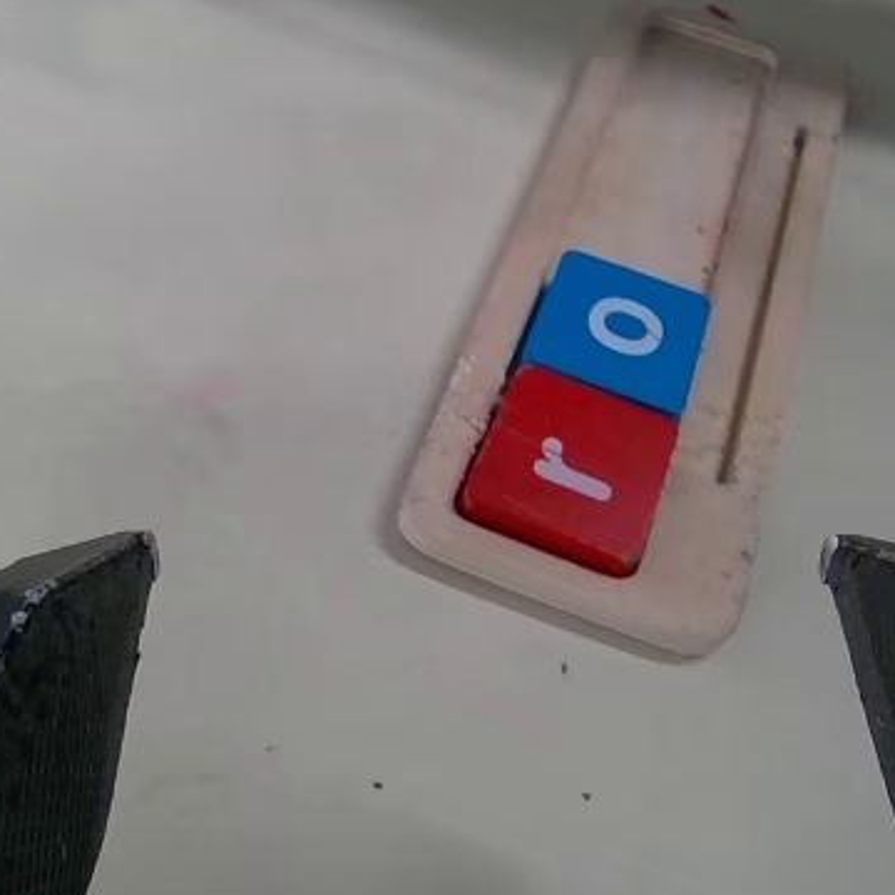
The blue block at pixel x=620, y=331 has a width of 3 cm.
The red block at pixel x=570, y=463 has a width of 3 cm.
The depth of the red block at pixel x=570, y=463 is 16 cm.
